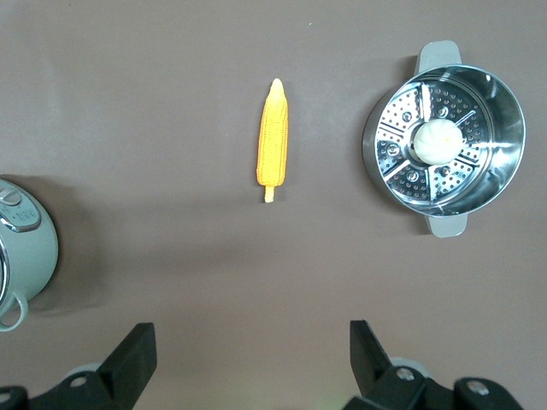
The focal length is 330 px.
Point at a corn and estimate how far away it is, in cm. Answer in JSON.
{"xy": [274, 124], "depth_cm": 54.5}
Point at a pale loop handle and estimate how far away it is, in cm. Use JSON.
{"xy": [23, 305], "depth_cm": 52.1}
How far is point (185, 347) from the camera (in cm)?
65.9
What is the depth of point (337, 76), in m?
0.57
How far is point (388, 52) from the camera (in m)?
0.56
